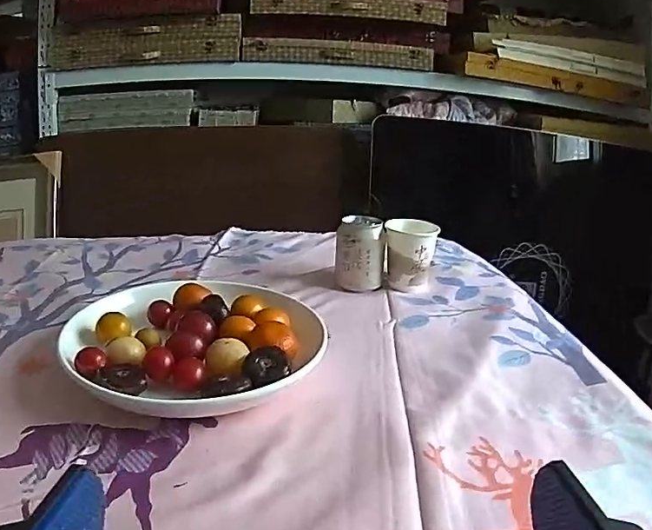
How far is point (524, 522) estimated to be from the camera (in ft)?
1.02

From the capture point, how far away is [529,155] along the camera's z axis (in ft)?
4.65

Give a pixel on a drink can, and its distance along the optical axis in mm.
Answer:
(360,254), 687 mm

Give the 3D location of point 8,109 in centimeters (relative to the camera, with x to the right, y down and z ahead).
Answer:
(-95.3, -49.2, 136.9)

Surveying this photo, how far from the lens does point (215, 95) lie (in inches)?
60.01

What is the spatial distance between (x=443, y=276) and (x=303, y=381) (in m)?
0.34

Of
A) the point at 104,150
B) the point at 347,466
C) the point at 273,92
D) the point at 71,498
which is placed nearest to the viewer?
the point at 71,498

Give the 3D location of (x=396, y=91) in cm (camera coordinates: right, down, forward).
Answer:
(20.9, -52.1, 153.8)

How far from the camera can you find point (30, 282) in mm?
674

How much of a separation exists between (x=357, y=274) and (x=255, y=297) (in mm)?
176

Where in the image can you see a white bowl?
[308, 347]

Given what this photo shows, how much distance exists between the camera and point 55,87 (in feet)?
4.34

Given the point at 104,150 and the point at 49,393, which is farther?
the point at 104,150

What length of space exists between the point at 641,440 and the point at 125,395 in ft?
1.40

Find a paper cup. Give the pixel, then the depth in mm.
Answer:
[410,254], 683 mm

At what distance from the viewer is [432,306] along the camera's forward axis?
655 mm

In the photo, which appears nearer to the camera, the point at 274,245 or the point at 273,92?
the point at 274,245

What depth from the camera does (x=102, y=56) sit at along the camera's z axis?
1297mm

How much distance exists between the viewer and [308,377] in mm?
492

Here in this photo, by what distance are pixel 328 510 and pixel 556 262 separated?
4.490 ft
